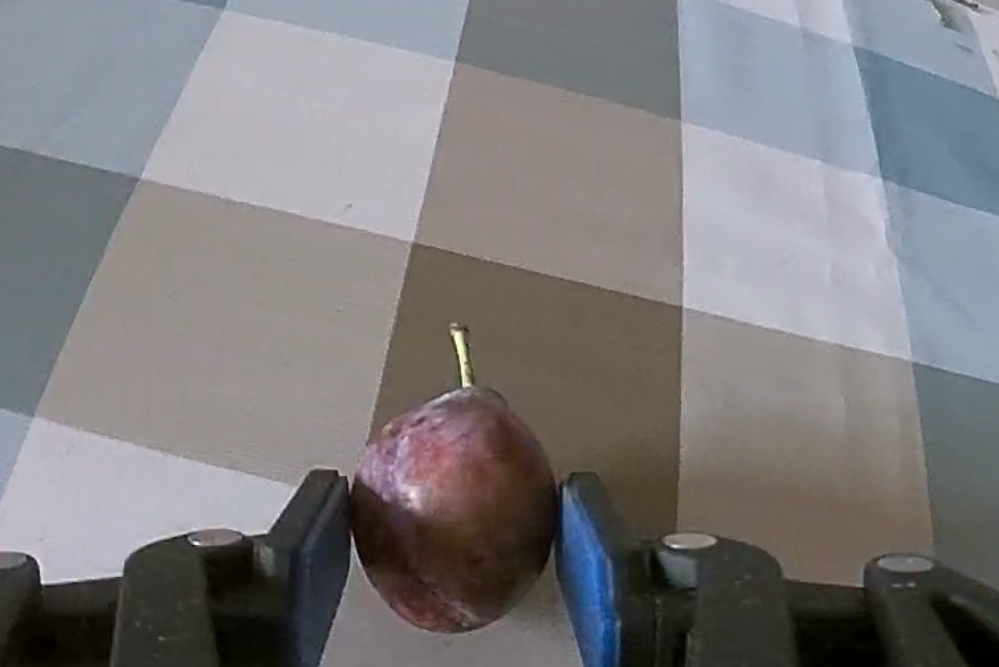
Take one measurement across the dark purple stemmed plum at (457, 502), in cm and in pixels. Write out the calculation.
Actual span ≈ 3.3 cm
Opposite edges: (385, 600), (519, 419)
Span in pixels = √((519 − 385)² + (600 − 419)²) = 225 px
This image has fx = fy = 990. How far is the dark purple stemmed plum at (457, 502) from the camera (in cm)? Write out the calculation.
Distance from the camera = focal length × actual span / span in pixels = 990 × 3.3 / 225 = 14.5 cm
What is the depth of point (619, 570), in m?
0.11
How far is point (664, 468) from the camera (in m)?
0.20
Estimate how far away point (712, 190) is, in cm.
24.7
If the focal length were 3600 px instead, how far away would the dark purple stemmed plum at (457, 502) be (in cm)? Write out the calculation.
Distance from the camera = focal length × actual span / span in pixels = 3600 × 3.3 / 225 = 52.8 cm
